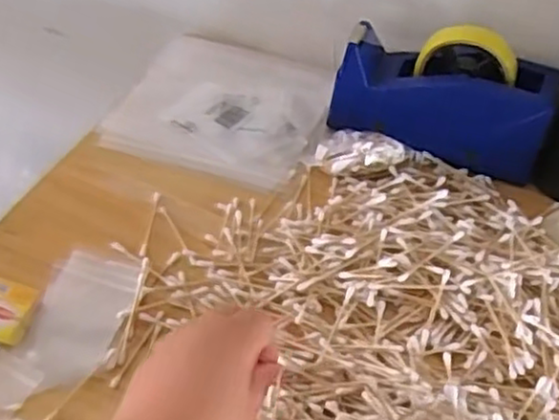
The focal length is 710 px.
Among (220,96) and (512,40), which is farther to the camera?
(220,96)

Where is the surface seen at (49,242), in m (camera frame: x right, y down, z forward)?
(-0.200, 0.028, 0.619)

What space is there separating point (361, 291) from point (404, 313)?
0.129ft

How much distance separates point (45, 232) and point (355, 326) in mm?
283

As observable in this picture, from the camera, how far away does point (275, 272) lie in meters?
0.592

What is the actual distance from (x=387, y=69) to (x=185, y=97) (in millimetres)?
210

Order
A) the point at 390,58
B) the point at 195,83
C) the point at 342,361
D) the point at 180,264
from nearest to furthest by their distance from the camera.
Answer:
the point at 342,361 < the point at 180,264 < the point at 390,58 < the point at 195,83

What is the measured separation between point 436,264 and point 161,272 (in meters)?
0.228

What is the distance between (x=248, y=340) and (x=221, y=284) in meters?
0.179

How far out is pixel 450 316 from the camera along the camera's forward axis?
0.561m

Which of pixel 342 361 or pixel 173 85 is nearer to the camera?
pixel 342 361

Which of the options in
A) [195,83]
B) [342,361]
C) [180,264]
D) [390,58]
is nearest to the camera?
[342,361]

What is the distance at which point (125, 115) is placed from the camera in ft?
2.369

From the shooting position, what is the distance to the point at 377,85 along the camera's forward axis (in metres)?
0.662

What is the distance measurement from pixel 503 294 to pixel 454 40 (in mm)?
231

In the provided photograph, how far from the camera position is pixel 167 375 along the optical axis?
14.66 inches

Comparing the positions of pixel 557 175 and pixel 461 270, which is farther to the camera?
pixel 557 175

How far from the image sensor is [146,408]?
1.178 ft

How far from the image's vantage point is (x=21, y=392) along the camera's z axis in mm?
518

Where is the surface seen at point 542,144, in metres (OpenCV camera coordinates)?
(0.238, -0.059, 0.639)

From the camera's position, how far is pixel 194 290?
0.578m

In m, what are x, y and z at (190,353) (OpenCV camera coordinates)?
(-0.048, 0.077, 0.385)

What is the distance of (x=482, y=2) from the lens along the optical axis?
66.0 cm
